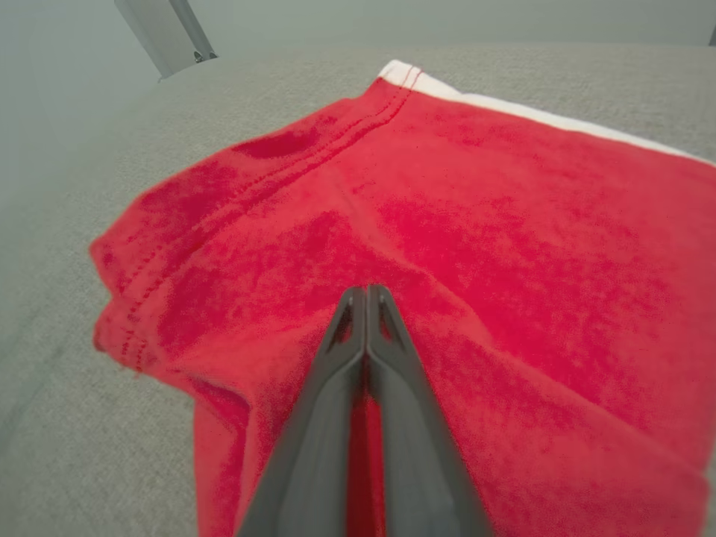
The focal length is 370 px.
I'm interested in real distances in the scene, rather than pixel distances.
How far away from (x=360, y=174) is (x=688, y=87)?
0.634 ft

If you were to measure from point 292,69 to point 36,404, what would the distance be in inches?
13.45

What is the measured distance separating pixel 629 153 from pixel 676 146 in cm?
2.8

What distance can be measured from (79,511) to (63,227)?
225 mm

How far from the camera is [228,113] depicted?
33.1 centimetres

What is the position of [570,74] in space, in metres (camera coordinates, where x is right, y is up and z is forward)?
(0.140, 0.127, 0.240)

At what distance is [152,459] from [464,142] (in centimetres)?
21.1

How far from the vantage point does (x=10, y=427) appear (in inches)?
7.03

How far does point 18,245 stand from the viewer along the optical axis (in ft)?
0.952

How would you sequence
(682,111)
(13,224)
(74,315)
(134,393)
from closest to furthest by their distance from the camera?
(134,393), (682,111), (74,315), (13,224)

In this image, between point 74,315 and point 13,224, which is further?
point 13,224

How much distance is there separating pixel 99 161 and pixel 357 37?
1.598 feet

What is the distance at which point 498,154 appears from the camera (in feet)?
0.623

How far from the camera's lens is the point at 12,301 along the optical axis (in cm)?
24.2

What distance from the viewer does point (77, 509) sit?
14.3 centimetres

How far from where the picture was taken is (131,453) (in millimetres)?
149

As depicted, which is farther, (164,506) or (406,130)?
(406,130)

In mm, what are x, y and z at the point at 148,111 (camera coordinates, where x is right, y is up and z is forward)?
(-235, 176, 404)

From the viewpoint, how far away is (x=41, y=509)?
148 mm

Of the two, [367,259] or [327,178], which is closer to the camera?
[367,259]

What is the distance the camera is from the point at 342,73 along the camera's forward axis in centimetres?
32.4

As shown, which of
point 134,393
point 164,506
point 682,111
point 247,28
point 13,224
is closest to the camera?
point 164,506

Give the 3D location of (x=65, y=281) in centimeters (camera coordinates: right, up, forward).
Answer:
(-19.2, -0.9, 23.5)
